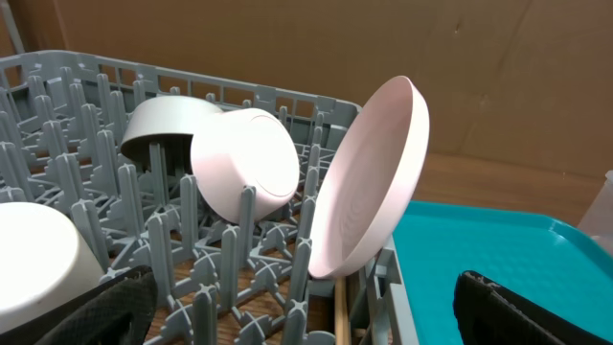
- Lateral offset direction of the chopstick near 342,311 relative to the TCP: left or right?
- right
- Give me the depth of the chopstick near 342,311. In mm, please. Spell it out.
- two hundred fifty-one millimetres
